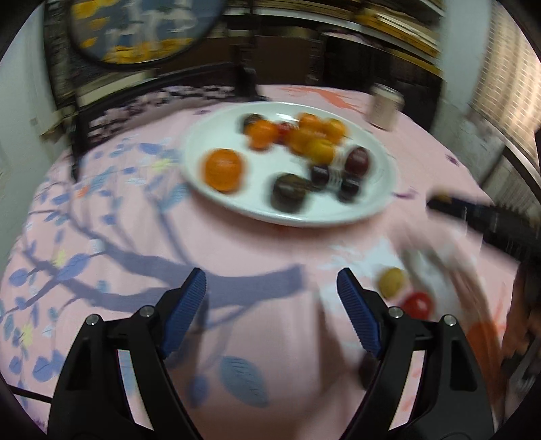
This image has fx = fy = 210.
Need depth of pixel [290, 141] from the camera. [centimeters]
24.9
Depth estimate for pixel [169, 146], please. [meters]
0.269
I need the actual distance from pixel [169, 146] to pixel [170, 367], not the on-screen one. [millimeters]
277
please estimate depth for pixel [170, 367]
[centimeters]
10.2
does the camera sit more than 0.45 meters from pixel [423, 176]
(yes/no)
no
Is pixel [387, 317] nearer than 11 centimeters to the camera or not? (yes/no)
yes
